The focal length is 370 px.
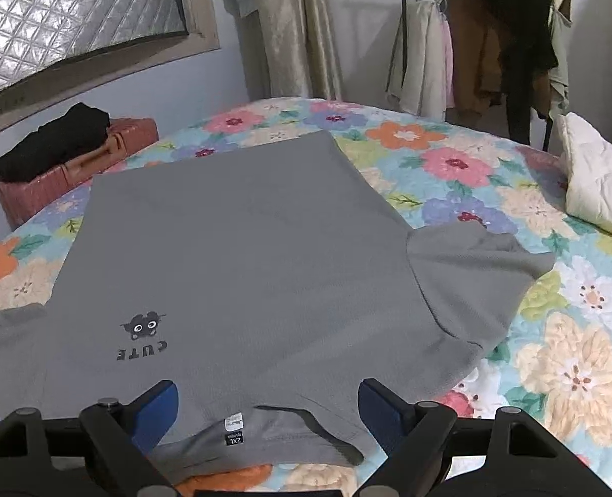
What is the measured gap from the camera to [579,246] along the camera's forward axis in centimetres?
49.3

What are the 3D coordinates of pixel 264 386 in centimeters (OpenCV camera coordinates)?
(-3.7, 12.7, 33.0)

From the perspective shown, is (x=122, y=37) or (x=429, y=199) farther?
(x=122, y=37)

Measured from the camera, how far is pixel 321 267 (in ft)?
1.521

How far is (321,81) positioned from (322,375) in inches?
55.41

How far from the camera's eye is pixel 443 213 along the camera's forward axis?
55.5 cm

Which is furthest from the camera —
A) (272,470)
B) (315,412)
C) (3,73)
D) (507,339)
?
(3,73)

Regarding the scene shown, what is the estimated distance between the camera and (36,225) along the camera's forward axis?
622mm

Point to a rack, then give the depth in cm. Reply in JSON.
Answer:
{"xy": [404, 13], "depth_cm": 112.3}

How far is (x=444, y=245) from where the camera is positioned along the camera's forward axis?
0.481 metres

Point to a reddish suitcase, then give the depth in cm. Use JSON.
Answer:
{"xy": [78, 173], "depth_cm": 77.8}

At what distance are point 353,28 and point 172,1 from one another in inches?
30.59

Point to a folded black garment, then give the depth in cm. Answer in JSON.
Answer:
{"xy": [52, 140], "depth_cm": 75.6}

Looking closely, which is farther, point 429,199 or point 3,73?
point 3,73

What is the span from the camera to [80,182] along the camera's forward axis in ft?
2.574

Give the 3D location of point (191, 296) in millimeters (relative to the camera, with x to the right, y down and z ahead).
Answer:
(-136, 56, 435)

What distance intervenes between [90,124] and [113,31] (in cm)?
34.9

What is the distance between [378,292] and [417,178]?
310 mm

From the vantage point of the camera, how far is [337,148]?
76.2cm

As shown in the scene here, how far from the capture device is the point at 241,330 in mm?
389

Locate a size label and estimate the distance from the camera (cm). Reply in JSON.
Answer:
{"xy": [234, 431], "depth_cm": 29.6}
